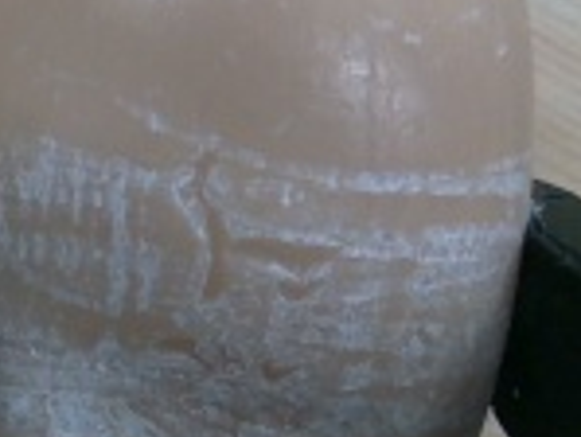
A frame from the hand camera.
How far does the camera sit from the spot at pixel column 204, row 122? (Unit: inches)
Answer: around 2.7 inches
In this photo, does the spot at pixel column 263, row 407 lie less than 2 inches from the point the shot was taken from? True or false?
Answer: false
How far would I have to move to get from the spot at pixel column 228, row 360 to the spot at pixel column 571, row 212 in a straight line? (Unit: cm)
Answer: around 4.0 centimeters
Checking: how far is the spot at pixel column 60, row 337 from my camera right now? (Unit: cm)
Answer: around 7.4 centimeters
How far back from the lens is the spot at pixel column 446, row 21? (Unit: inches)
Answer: around 2.9 inches
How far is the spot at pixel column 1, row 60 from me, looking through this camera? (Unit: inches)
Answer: around 2.8 inches
